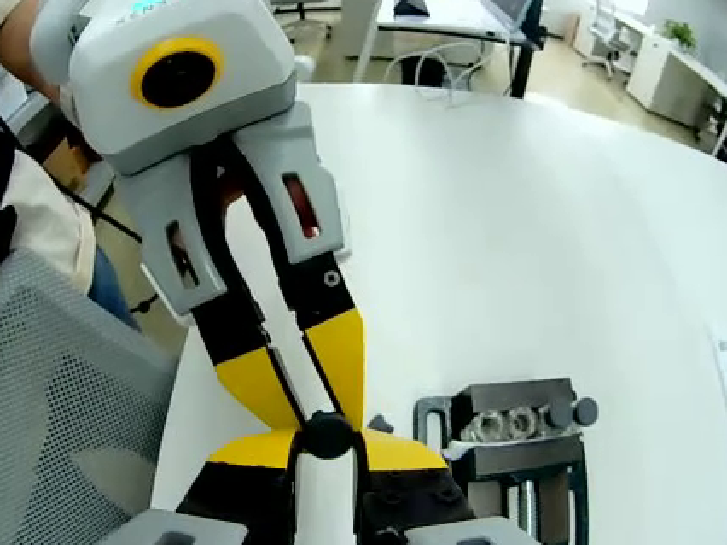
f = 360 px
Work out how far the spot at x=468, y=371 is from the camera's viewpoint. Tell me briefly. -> About 0.268 m from the camera.
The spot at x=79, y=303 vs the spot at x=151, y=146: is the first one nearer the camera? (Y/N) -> N
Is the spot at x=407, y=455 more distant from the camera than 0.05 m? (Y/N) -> Y
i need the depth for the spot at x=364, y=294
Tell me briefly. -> About 0.307 m.
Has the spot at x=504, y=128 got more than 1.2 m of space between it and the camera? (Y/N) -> N
